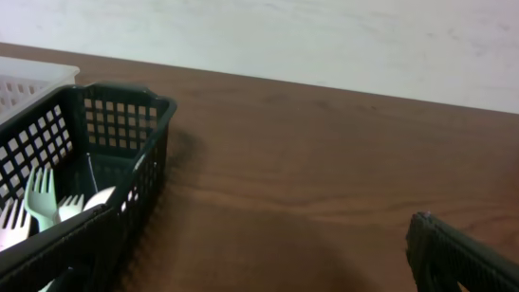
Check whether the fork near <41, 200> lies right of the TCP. No.
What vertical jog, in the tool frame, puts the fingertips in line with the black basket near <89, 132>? It's 8.4 cm down in the gripper's frame.
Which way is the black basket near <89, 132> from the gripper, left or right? Pretty sure it's left.
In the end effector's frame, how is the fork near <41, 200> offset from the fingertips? You'd move 19.3 cm left, 10.3 cm down and 14.0 cm forward.
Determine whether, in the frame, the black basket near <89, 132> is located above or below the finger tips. The black basket near <89, 132> appears above the finger tips in the frame.
